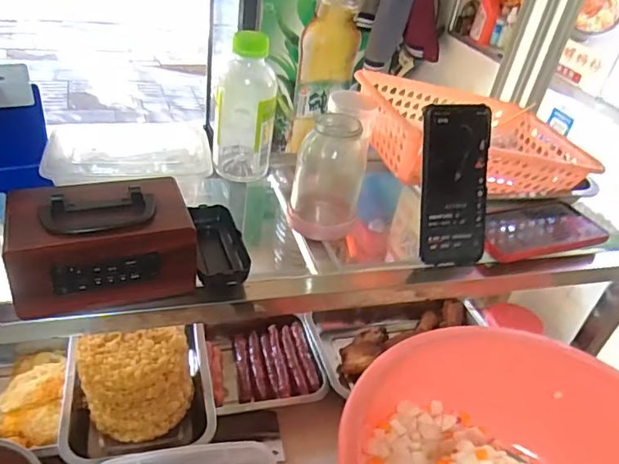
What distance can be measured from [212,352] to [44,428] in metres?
0.26

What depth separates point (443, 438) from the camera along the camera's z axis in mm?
654

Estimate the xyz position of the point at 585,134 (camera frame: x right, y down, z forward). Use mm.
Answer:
(743, -264, 1467)

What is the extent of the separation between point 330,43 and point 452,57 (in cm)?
44.4

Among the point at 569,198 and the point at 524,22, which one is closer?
the point at 569,198

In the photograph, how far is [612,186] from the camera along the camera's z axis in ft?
4.63

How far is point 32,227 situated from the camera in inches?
16.02

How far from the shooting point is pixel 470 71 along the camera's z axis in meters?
1.90

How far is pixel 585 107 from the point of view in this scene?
4.779ft

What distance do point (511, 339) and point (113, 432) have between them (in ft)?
1.74

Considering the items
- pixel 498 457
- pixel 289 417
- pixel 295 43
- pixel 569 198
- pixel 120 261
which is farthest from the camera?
pixel 295 43

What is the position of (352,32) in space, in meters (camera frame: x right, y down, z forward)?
(0.153, -0.711, 1.879)

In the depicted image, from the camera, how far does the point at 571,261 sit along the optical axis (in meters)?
0.65

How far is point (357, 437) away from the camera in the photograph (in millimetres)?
532

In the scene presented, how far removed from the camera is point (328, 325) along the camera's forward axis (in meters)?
0.93

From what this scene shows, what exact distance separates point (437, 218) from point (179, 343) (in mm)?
349

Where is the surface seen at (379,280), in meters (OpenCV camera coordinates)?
(0.099, 0.070, 0.756)

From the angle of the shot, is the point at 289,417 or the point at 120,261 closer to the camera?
the point at 120,261

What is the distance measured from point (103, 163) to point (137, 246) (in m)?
0.18

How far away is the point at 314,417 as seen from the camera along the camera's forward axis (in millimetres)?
764

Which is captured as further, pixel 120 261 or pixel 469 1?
pixel 469 1

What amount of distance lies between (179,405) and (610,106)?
1.30 metres

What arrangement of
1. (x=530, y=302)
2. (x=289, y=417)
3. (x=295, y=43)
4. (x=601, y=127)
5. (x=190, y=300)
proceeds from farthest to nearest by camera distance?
1. (x=295, y=43)
2. (x=530, y=302)
3. (x=601, y=127)
4. (x=289, y=417)
5. (x=190, y=300)
